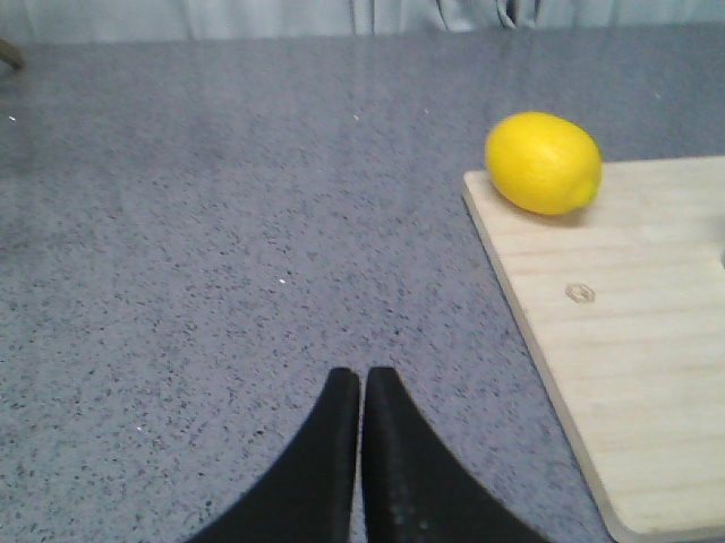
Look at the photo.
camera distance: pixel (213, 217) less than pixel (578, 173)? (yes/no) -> No
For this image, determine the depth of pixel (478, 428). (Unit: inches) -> 11.8 in
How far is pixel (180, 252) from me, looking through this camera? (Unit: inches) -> 15.9 in
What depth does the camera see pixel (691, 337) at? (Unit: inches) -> 12.8 in
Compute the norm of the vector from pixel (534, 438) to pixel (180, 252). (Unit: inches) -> 10.4 in
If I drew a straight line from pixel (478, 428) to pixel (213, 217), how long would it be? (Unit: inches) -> 10.0 in
